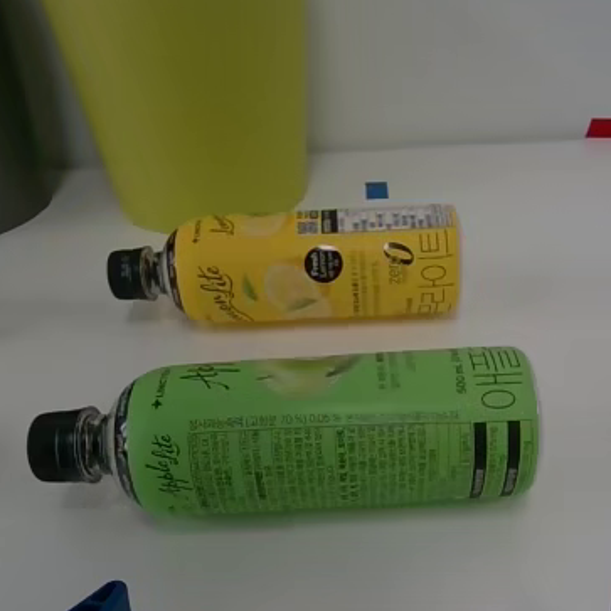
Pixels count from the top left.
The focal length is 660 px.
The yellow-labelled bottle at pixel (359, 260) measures 60mm across.
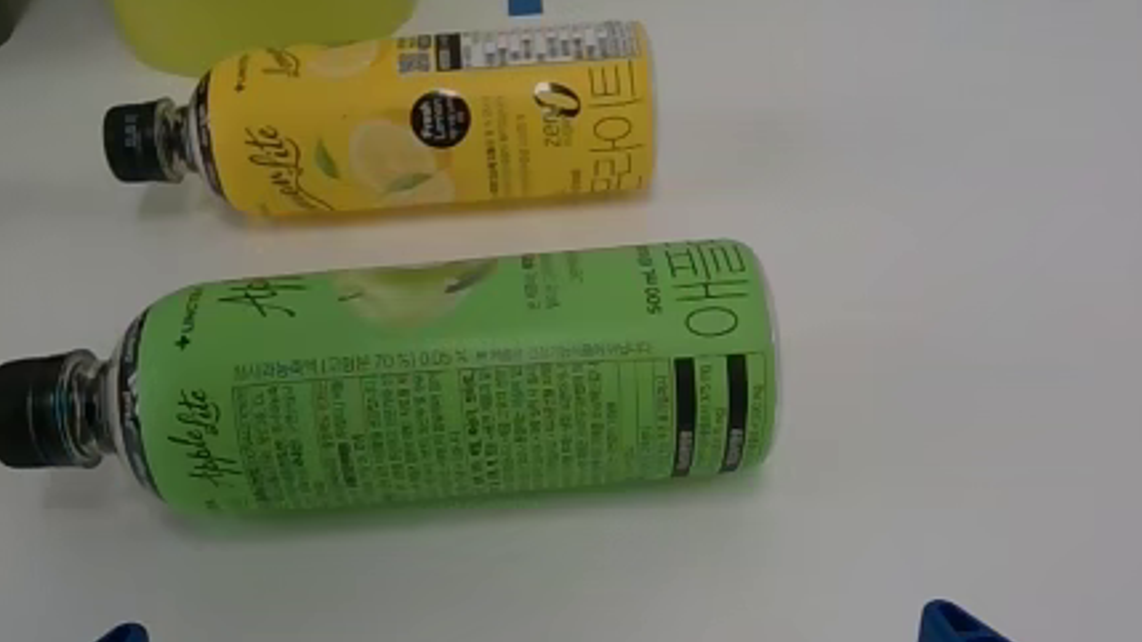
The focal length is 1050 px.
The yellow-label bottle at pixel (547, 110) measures 59mm across.
